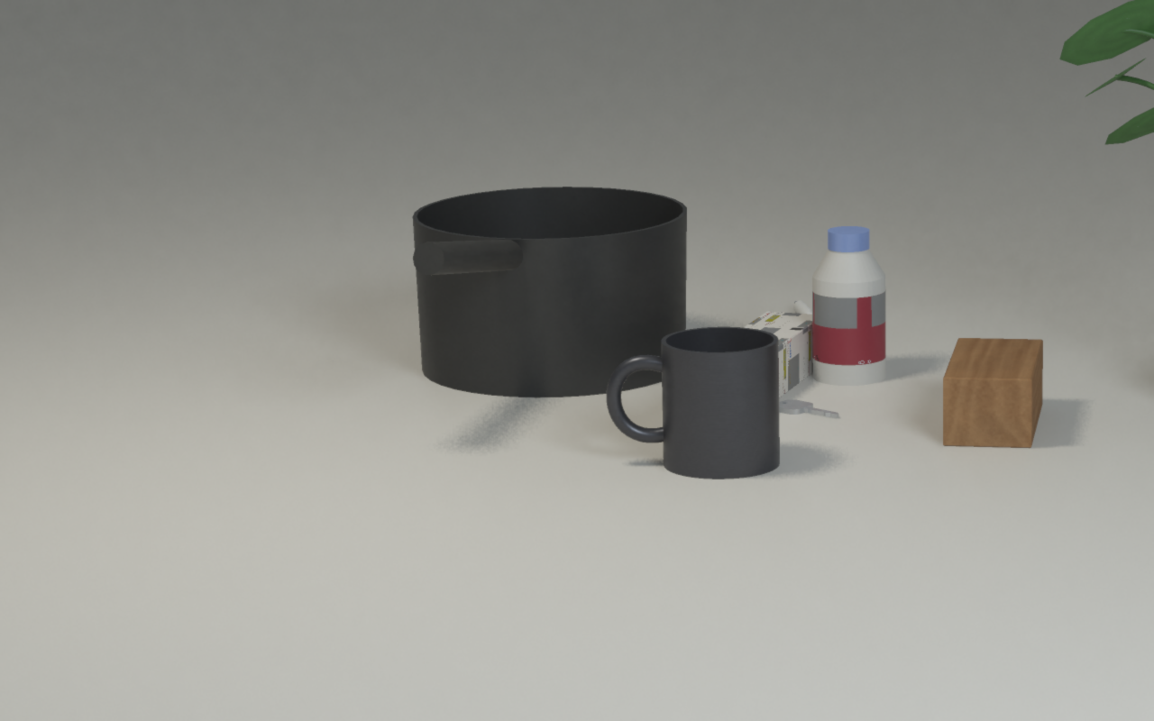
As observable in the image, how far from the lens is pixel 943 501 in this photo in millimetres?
2259

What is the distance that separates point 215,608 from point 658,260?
0.59 m

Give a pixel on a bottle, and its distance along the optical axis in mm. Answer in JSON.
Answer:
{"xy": [848, 312], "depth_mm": 2547}

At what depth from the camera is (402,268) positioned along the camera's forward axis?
9.826ft

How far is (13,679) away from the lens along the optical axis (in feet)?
6.42

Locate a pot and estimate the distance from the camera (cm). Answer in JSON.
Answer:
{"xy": [547, 287], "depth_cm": 252.7}

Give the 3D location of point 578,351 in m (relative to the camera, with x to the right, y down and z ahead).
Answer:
(0.001, -0.006, 2.540)

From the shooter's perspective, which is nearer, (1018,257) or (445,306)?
(445,306)

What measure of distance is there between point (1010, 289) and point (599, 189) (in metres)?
0.37

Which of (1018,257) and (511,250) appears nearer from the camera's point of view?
(511,250)

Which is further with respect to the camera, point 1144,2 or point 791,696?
point 1144,2

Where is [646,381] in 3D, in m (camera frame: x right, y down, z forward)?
(0.050, 0.015, 2.572)

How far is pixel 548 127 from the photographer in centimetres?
365.7

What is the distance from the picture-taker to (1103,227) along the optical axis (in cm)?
309.0

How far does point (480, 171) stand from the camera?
3422mm

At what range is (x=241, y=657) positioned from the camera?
1985mm

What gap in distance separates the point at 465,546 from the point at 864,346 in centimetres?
47.4

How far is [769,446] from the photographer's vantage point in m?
2.33

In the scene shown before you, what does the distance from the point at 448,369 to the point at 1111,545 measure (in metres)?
0.60
